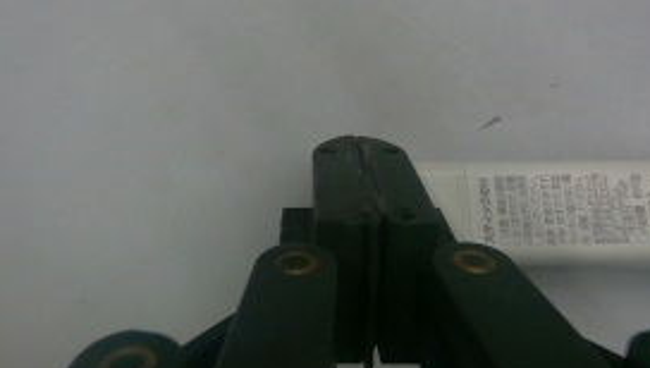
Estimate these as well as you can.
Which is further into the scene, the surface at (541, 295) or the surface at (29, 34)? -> surface at (29, 34)
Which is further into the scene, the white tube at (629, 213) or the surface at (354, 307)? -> white tube at (629, 213)
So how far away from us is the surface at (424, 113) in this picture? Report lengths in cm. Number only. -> 12.2
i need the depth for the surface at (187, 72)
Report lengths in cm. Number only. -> 12.1
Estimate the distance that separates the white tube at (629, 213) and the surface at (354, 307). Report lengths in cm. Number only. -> 6.7
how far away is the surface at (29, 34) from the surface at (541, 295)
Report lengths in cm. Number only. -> 12.3
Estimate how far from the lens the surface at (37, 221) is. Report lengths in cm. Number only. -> 11.2
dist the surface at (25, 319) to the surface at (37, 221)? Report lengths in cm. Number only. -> 2.0
